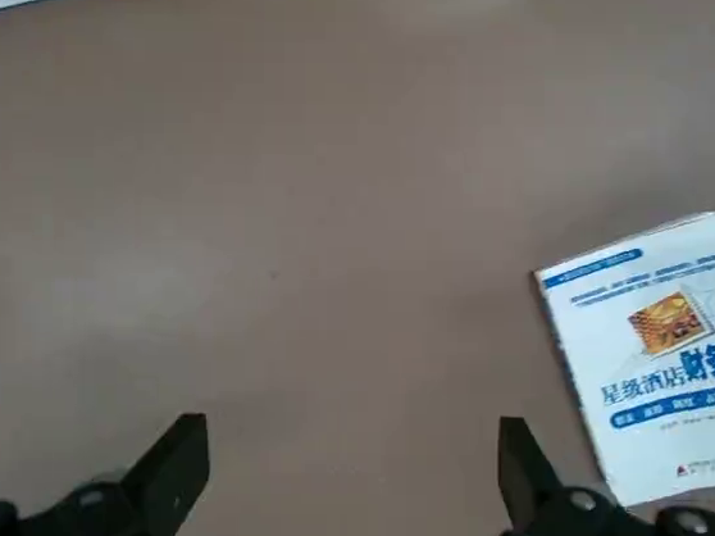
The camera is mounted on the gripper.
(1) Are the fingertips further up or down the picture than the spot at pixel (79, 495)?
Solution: up
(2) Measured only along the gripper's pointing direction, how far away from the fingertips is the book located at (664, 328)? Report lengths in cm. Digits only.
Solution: 28.5
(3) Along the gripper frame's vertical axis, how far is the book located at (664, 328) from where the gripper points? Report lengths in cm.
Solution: down 4.5
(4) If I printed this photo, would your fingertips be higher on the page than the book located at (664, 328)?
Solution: no
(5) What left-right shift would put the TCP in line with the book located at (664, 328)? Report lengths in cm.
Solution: right 25.5
